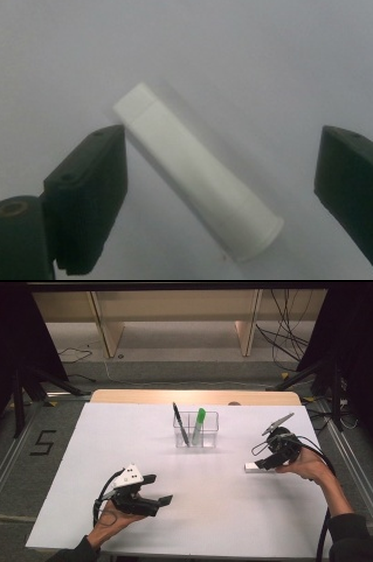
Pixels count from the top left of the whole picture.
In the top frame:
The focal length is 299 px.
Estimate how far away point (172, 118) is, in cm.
13.3
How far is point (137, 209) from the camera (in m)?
0.147
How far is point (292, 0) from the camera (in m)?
0.166
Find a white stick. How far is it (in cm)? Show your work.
Pixel: (199, 180)
Opposite edges: (120, 102), (266, 247)
Span in pixels = sqrt((266 - 120)**2 + (247 - 102)**2) = 206 px
Real span ~ 8.8 cm
Depth = focal length * real span / span in pixels = 299 * 8.8 / 206 = 12.8 cm
